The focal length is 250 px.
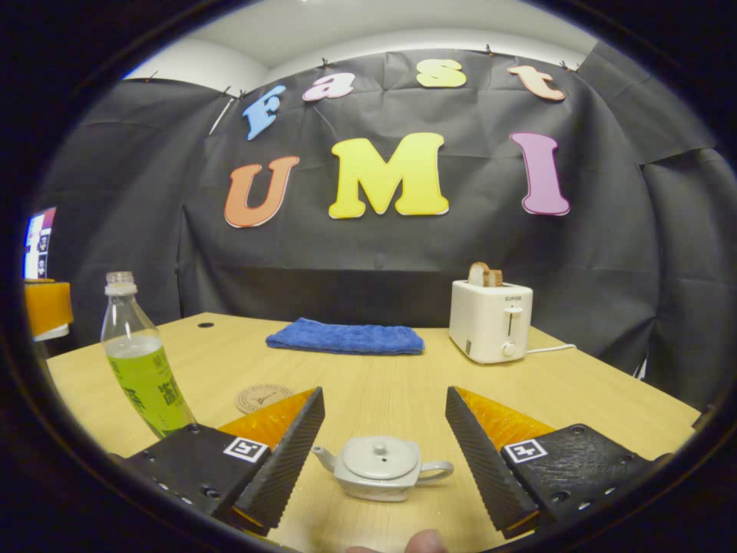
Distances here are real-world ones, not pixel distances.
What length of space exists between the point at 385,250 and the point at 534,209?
0.464m

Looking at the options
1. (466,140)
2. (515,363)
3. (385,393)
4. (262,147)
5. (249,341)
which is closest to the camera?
(385,393)

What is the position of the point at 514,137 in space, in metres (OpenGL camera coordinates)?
(0.436, 0.506, -0.574)

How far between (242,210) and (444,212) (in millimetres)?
760

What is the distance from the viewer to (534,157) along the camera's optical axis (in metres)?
0.558

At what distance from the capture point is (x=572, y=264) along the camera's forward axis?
57.7 cm

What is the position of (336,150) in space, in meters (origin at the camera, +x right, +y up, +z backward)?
(-0.116, 0.503, -0.783)

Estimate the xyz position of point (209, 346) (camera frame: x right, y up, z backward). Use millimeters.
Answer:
(-398, -183, -509)

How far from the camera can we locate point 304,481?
0.144 metres

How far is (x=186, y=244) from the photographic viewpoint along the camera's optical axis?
0.976 meters

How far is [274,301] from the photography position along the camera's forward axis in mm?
855

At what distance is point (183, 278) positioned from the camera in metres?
0.976

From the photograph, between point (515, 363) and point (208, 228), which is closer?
point (515, 363)

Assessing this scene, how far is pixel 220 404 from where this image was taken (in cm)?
26.7

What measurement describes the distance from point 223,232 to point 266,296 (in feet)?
1.256

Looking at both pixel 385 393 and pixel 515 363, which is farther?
pixel 515 363

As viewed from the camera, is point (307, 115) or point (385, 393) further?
point (307, 115)

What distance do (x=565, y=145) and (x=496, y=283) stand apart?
0.627 metres

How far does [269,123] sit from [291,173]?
45.3 centimetres

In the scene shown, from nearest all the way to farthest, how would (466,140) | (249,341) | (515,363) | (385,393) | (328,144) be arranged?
(385,393) → (515,363) → (249,341) → (466,140) → (328,144)

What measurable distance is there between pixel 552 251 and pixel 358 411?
2.278ft

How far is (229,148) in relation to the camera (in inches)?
38.55

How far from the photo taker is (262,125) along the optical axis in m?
0.935
